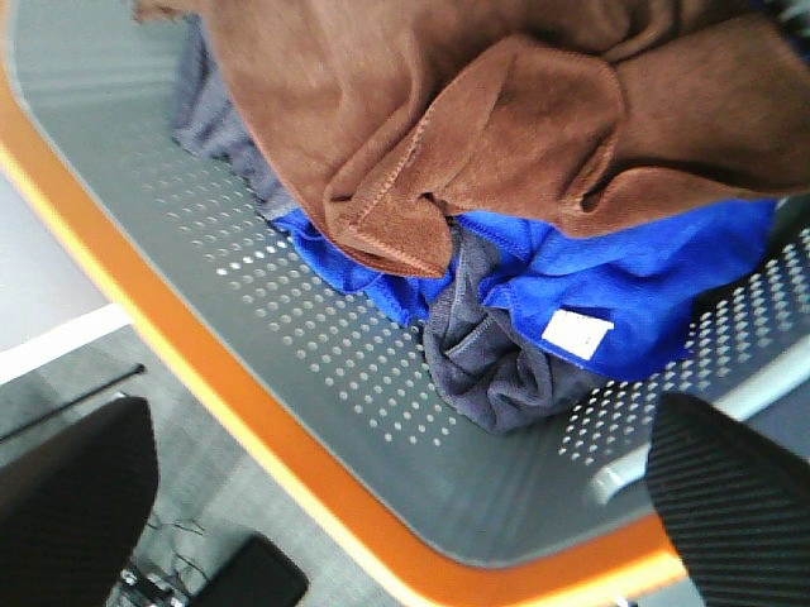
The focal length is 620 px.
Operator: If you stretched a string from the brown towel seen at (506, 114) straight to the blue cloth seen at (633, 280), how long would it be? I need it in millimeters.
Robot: 102 millimeters.
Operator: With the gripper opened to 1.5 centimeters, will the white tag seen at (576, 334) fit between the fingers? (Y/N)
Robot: N.
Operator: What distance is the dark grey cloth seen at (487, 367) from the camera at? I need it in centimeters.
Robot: 36.5 centimeters.
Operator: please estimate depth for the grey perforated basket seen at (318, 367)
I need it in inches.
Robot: 12.7 inches.
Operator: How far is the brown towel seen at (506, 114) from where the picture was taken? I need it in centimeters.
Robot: 28.1 centimeters.
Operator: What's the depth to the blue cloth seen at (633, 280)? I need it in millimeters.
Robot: 304 millimeters.
